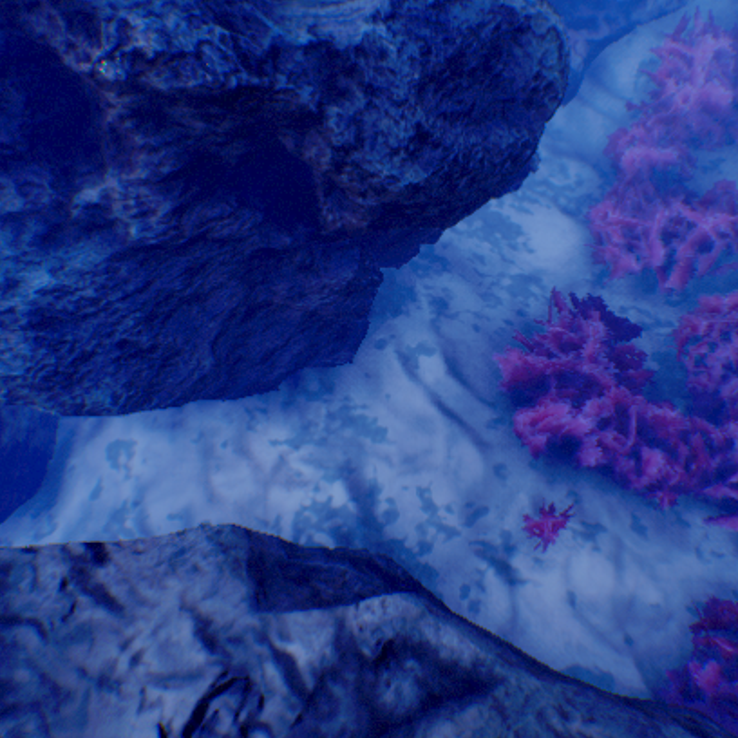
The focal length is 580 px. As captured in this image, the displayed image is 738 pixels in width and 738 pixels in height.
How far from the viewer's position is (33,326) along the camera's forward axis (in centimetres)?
450

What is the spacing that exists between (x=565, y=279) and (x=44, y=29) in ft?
19.1

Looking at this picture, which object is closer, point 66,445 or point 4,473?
point 4,473

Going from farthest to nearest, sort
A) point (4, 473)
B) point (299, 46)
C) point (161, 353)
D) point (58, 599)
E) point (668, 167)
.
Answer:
1. point (668, 167)
2. point (4, 473)
3. point (161, 353)
4. point (299, 46)
5. point (58, 599)

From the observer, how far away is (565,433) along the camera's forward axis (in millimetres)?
5370

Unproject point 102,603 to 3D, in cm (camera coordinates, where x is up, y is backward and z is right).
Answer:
(-117, -326, -133)

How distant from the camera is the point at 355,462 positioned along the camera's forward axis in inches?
231

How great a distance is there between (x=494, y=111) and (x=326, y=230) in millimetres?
1608

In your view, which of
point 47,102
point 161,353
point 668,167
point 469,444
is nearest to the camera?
point 47,102

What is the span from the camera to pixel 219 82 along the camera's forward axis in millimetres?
3504

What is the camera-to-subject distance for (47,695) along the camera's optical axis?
3.01m

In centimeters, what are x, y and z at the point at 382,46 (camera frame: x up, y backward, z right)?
(214, -367, 10)

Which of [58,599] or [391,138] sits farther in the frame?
[391,138]

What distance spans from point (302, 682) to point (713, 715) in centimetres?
295

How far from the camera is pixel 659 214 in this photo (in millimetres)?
6659

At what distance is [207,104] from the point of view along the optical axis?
3670 millimetres

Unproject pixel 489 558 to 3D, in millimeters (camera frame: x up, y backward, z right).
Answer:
(-1609, -5059, 1063)

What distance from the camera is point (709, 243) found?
21.7ft

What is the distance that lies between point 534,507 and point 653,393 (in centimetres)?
199

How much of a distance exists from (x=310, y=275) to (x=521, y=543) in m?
3.00

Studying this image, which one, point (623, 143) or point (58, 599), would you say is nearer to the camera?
point (58, 599)

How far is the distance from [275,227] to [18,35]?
2055 millimetres

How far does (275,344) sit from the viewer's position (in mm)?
5694
